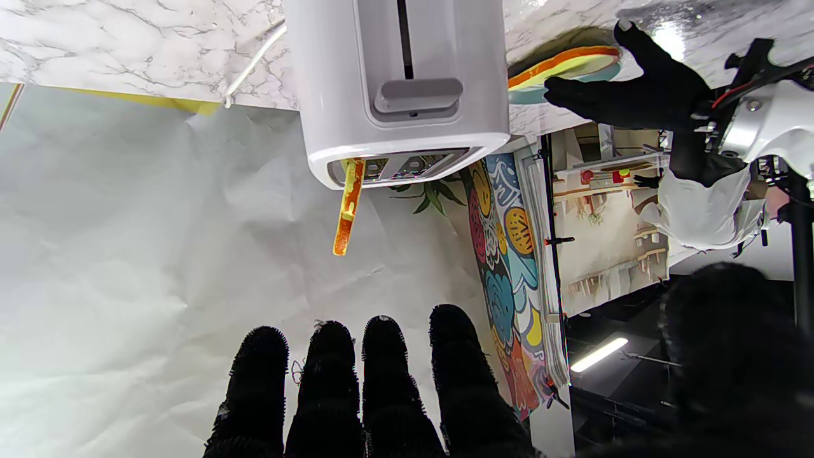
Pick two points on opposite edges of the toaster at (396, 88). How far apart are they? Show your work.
Real span: about 12.3 cm
Edges: (298, 96), (506, 81)
Span in pixels = sqrt((506 - 298)^2 + (96 - 81)^2) = 209 px
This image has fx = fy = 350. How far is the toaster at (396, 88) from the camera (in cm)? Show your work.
Depth = focal length * real span / span in pixels = 350 * 12.3 / 209 = 20.6 cm
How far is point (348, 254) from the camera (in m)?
0.941
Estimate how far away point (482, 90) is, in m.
0.197
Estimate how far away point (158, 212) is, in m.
0.703
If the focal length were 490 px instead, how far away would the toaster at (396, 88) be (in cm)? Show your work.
Depth = focal length * real span / span in pixels = 490 * 12.3 / 209 = 28.8 cm
